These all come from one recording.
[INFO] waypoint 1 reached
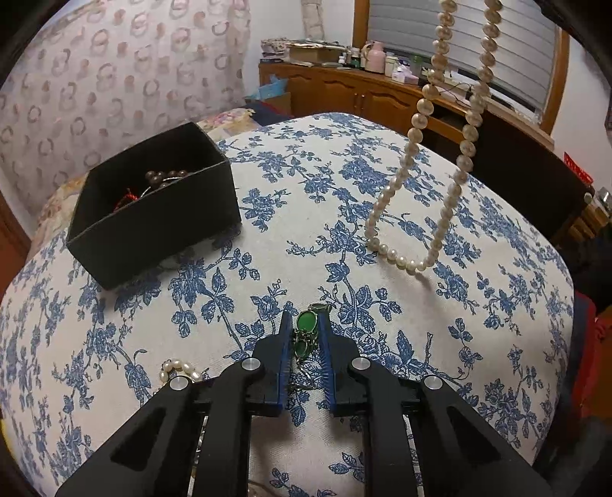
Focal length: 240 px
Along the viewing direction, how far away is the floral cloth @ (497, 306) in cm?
13.6 cm, roughly.
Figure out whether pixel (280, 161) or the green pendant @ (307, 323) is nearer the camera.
The green pendant @ (307, 323) is closer to the camera.
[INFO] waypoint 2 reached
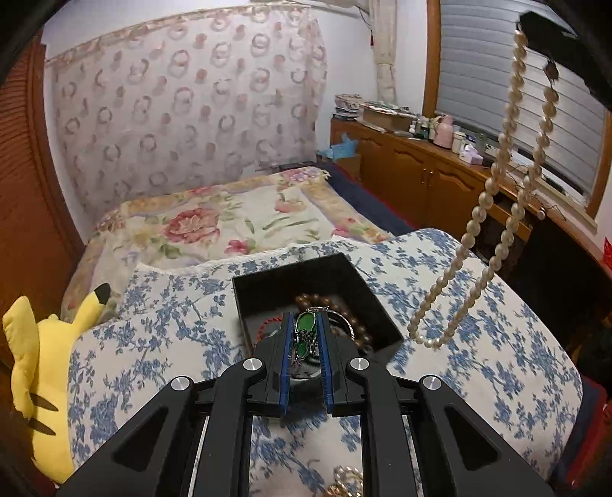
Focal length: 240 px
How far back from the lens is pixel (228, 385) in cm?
Roughly 6.2 cm.
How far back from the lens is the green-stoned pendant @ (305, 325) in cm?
The depth is 12.4 cm.
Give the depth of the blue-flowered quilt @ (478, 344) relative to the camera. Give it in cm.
The blue-flowered quilt @ (478, 344) sits about 22.9 cm away.
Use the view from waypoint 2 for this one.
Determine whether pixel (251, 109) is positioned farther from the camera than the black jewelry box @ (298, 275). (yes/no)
Yes
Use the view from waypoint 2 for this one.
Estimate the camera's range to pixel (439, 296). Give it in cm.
Depth: 29.0 cm.
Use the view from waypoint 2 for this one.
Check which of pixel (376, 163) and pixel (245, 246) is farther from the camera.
The more distant is pixel (376, 163).
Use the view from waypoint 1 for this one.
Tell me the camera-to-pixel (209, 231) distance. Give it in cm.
Roughly 16.6 cm.
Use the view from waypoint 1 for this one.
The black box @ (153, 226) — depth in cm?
About 13.1 cm from the camera.
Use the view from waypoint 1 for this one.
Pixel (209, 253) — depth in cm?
Around 16.1 cm.
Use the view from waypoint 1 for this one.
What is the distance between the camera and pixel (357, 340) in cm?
Close to 12.6 cm.
